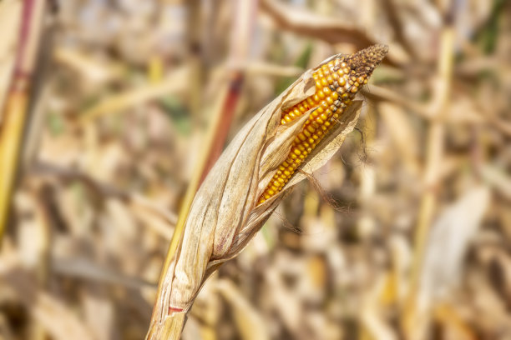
In this image, the depth of the corn cob is roughly 18 in.
